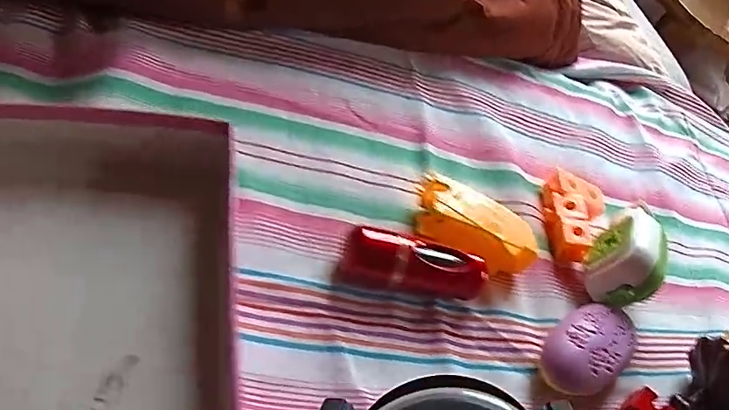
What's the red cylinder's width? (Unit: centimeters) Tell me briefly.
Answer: The red cylinder has a width of 2.5 cm.
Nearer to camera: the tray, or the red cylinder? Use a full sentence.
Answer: Weighing the tray against the red cylinder for camera distance, the nearer is the tray.
